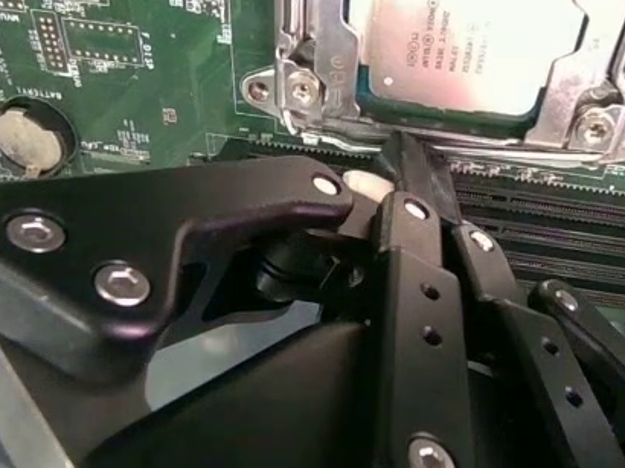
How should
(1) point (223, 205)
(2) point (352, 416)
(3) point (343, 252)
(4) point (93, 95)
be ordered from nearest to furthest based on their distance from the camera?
1. (2) point (352, 416)
2. (1) point (223, 205)
3. (3) point (343, 252)
4. (4) point (93, 95)

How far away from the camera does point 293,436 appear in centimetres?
6.9

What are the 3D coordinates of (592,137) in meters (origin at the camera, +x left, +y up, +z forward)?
(-0.066, 0.023, 0.136)

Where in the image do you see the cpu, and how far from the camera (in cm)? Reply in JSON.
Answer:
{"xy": [468, 9], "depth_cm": 12.2}

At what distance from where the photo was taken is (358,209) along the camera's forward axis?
12.2 centimetres

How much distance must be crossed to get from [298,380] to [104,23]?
4.55 inches

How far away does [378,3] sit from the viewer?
4.98 inches

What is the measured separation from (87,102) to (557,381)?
14.1 centimetres

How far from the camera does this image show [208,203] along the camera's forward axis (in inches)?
3.65

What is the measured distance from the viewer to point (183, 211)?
8.9 cm

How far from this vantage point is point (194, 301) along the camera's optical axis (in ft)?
0.319

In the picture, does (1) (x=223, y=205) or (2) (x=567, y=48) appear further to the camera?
(2) (x=567, y=48)

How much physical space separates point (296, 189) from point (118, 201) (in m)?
0.034

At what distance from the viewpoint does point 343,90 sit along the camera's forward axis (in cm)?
14.2

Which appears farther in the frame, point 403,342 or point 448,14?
point 448,14

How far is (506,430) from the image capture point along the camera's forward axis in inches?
3.22

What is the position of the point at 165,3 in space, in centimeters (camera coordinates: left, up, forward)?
(3.5, 5.5, 14.5)

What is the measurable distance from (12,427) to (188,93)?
0.349 ft
